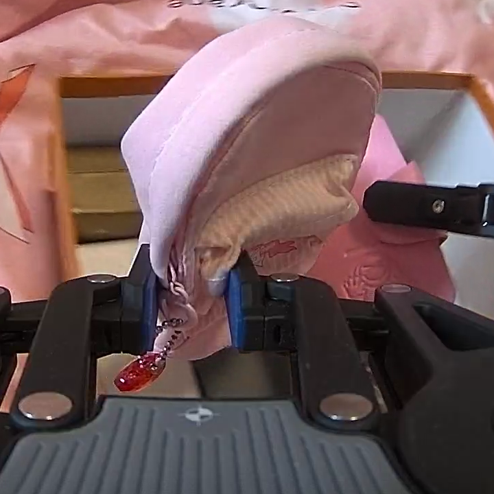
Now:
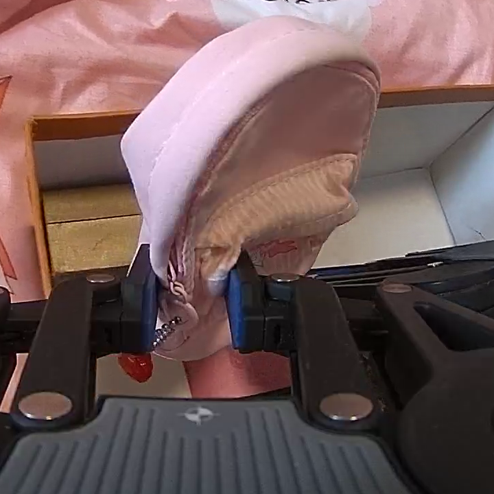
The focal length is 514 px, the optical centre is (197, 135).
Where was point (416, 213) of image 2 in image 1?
hidden
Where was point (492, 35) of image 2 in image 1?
[464, 42]
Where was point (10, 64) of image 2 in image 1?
[34, 54]
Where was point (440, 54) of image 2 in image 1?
[413, 57]
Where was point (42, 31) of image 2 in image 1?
[62, 28]
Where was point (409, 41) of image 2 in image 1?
[384, 45]
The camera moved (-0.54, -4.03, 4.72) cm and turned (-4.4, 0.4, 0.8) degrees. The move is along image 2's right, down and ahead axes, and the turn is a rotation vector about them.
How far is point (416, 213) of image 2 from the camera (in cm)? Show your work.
Match in image 1: hidden, so can't triangulate
Estimated depth ≈ 35.7 cm
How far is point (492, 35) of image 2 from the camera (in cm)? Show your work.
Match in image 1: (464, 42)
Lens distortion: too large to triangulate
Estimated depth ≈ 40.3 cm
